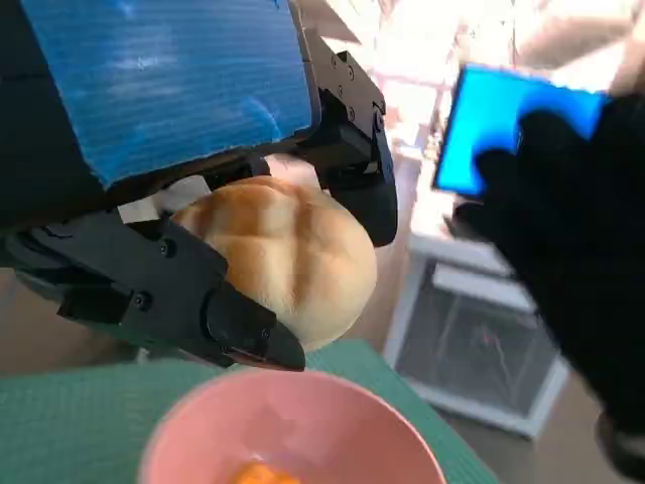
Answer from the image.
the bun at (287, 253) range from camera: 131 millimetres
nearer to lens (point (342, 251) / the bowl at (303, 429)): point (342, 251)
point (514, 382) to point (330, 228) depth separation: 1108 millimetres
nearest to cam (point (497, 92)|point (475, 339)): point (497, 92)
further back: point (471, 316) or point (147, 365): point (471, 316)
